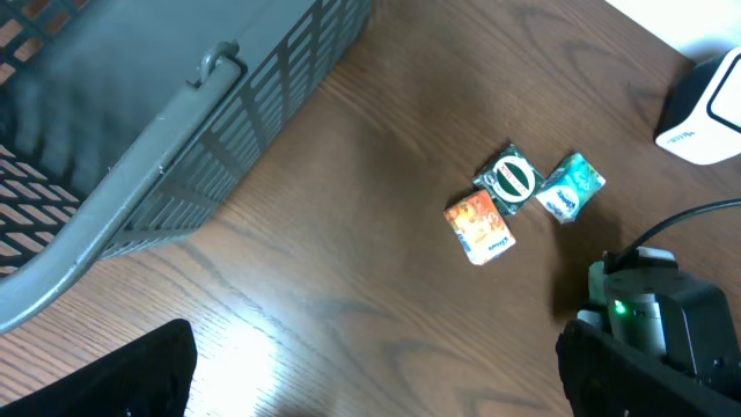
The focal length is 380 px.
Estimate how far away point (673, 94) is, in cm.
52.8
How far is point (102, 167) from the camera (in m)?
0.40
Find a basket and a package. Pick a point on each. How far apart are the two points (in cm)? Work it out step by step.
Basket: at (104, 197), depth ~ 16.7 cm
Package: at (475, 218), depth ~ 42.9 cm
Offset across the image ~ 23.7 cm
Depth offset = 42.9 - 16.7 = 26.2 cm
Straight-line distance = sqrt(offset across the image**2 + depth offset**2) = sqrt(23.7**2 + 26.2**2) = 35.3 cm
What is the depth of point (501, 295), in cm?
45.6
